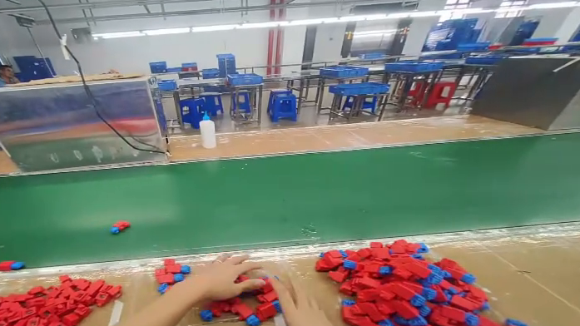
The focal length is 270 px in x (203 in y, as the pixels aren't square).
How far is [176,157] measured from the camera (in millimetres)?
1091

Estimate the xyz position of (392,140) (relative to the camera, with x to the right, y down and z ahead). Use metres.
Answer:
(0.420, -0.123, 1.380)

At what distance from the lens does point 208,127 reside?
114.7 centimetres

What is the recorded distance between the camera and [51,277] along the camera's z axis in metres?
0.396

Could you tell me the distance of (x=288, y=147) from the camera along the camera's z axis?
1222 millimetres

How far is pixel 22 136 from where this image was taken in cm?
79.0

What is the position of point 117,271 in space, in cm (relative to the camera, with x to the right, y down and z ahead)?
(-34.2, 29.2, 44.2)

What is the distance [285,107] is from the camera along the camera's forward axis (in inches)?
177.29

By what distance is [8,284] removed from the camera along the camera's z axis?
36.8 centimetres

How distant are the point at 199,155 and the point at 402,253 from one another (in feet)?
2.839

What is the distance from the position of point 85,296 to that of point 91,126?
0.789 metres

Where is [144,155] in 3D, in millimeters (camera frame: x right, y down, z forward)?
(-577, -50, 977)

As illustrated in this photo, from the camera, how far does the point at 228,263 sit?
0.459 m

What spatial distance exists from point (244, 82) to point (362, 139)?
105.23 inches

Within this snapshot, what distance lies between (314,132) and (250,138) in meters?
0.297

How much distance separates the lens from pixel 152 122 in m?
0.912

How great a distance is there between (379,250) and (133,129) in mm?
912
